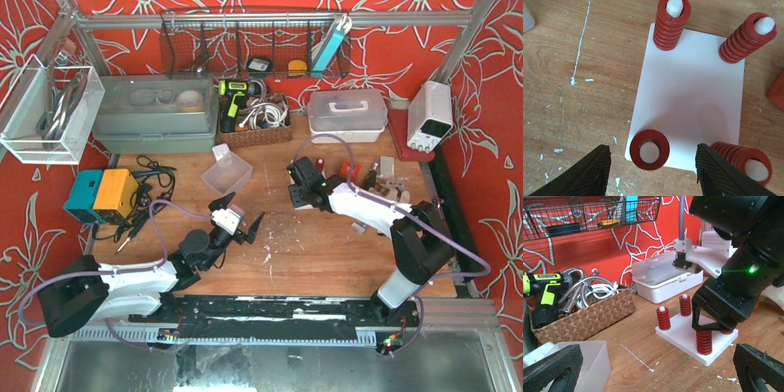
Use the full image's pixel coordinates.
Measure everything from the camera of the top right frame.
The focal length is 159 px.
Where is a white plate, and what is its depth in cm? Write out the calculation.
Position in the image: (694, 90)
Edge pixels: (677, 168), (704, 33)
Size in the image = √((704 - 677)² + (168 - 33)²) = 138 px
True size ≈ 15.9 cm
Distance from the camera = focal length × true size / size in the image = 159 × 15.9 / 138 = 18.3 cm
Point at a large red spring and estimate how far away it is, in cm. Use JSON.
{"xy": [649, 149], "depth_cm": 11.3}
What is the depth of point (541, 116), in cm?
17.7
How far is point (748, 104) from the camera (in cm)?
19.8
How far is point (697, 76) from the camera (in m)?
0.18
